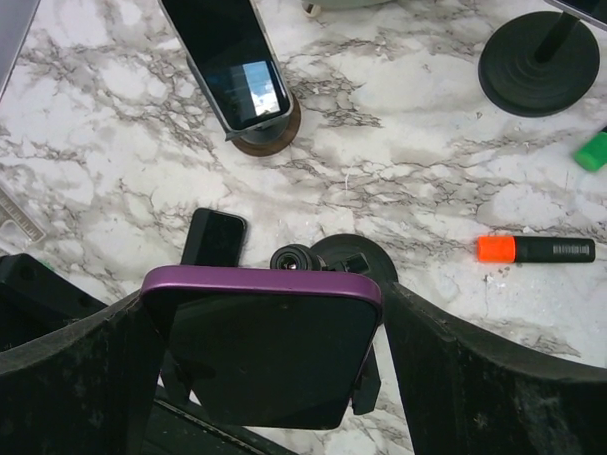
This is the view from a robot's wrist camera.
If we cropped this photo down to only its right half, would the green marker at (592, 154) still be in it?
yes
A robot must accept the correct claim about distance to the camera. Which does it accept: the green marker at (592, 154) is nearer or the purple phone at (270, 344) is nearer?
the purple phone is nearer
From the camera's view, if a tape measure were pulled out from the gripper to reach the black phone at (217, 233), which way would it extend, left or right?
left
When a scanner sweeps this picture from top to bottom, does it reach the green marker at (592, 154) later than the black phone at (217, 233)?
no
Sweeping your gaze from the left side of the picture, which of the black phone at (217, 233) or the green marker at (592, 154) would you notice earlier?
the black phone
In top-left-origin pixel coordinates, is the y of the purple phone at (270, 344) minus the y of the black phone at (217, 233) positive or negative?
positive
